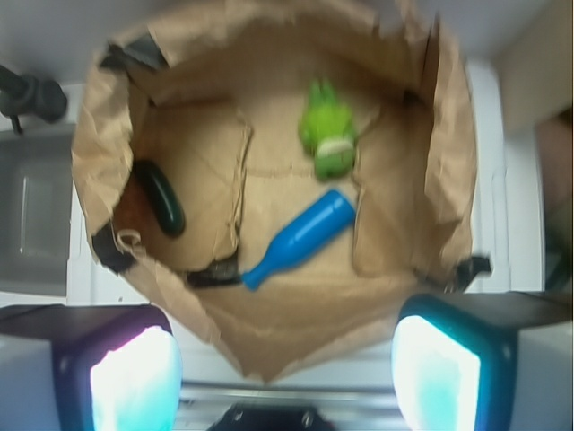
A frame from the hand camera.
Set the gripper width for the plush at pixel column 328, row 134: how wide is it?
Around 4.8 cm
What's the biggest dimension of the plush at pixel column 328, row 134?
Around 8.6 cm
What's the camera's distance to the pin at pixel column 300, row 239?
Around 24.7 cm
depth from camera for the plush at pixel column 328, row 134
Around 24.8 cm
